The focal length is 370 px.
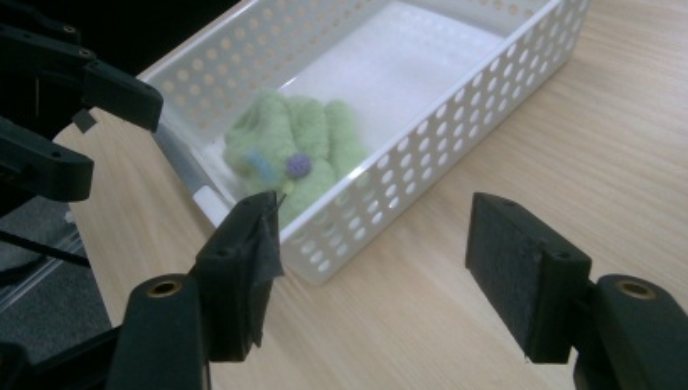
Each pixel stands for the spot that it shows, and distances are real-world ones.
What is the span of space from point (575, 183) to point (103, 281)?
359 millimetres

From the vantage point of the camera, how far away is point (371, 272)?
23.9 centimetres

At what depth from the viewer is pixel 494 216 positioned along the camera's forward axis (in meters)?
0.090

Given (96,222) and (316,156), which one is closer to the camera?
(316,156)

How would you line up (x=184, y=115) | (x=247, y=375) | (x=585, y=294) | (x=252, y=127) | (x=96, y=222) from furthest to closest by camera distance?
(x=96, y=222) > (x=184, y=115) > (x=252, y=127) > (x=247, y=375) > (x=585, y=294)

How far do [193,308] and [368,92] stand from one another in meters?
0.293

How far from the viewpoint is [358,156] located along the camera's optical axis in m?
0.265

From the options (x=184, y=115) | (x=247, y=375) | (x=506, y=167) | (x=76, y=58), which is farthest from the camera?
(x=184, y=115)

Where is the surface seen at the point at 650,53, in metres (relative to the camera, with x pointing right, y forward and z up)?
(0.224, 0.268, 0.104)

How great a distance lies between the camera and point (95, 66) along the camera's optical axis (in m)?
0.189

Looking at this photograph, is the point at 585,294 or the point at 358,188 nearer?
the point at 585,294

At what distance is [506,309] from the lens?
8.5cm

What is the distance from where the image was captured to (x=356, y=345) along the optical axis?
0.218 metres

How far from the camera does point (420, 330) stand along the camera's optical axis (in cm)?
21.3

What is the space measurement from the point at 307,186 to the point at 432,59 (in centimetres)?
17.4

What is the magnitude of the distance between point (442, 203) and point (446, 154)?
3.4 centimetres

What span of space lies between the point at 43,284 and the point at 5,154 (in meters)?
1.415

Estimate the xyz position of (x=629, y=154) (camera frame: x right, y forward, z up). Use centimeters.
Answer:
(18.2, 23.3, 2.6)

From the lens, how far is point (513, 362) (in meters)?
0.192

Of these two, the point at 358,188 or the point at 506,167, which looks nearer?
the point at 358,188

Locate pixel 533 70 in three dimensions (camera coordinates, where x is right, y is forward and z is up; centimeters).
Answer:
(12.8, 24.7, 8.5)

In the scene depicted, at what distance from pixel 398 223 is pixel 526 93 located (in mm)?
133

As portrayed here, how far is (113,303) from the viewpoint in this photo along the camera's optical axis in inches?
11.14
